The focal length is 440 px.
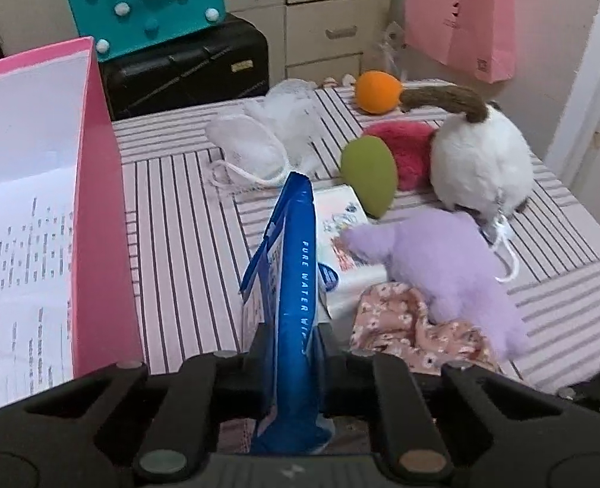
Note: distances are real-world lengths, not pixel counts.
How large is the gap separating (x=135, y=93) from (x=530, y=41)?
81.1 cm

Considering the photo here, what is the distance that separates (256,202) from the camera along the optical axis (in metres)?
0.316

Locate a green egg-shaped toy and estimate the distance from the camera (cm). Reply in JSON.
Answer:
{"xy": [366, 172], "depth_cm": 29.8}

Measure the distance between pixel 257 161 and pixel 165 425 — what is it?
0.239 metres

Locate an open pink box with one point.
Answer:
[95, 195]

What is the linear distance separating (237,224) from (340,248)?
7.9 centimetres

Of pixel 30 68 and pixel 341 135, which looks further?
pixel 341 135

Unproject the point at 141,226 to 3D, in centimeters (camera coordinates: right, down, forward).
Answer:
(-11.0, -1.2, 29.5)

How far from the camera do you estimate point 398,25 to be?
44.77 inches

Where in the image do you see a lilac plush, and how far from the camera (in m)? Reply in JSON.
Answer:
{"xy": [457, 267], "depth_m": 0.228}

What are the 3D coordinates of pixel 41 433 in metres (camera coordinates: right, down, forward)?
(-0.043, 0.032, 0.060)

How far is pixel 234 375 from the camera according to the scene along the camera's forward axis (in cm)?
10.2

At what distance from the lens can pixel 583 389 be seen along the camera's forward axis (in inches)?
5.70

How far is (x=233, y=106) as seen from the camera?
0.406 meters

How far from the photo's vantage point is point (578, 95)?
73.4 centimetres

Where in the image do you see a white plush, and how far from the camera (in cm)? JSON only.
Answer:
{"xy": [482, 159], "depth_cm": 26.1}

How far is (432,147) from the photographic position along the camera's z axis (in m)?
0.295

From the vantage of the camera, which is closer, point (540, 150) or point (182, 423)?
point (182, 423)

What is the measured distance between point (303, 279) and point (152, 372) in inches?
4.60

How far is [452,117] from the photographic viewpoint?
27.5cm

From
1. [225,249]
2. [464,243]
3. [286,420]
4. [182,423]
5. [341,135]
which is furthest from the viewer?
[341,135]
